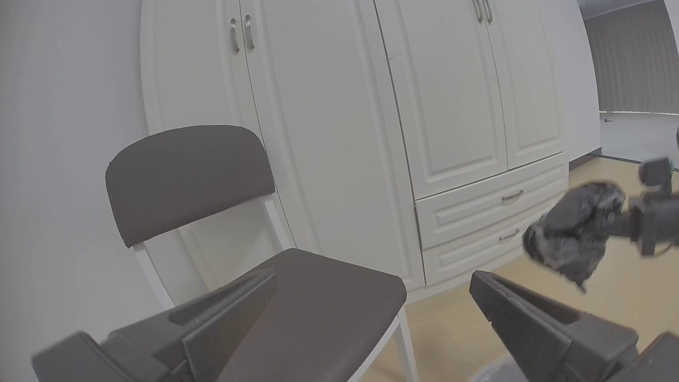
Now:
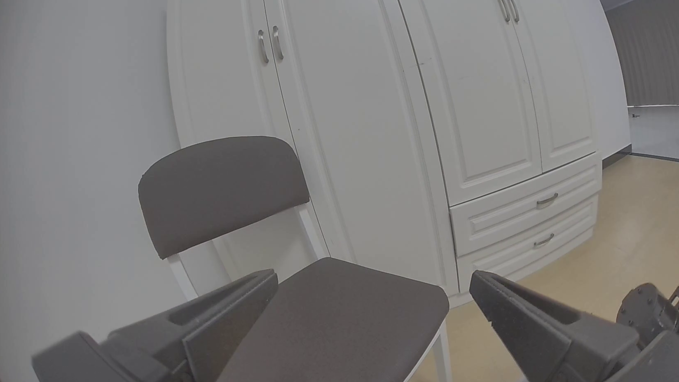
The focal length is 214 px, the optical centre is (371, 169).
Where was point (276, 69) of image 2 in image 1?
[246, 58]
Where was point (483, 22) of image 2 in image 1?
[455, 21]
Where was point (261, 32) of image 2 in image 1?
[233, 21]
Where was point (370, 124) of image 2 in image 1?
[337, 116]
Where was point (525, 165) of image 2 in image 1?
[491, 162]
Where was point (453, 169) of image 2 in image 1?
[418, 163]
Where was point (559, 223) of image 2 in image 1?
[525, 219]
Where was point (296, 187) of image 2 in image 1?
[263, 178]
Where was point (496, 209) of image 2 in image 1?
[461, 204]
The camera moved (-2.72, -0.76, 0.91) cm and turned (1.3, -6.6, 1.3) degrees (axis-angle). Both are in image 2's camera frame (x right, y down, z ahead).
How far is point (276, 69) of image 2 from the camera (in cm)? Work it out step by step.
Same point in image 1: (246, 58)
Lens distortion: too large to triangulate
Depth by eye: about 54.9 cm
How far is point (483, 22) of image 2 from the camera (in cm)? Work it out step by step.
Same point in image 1: (455, 21)
Lens distortion: too large to triangulate
Depth by eye: about 56.3 cm
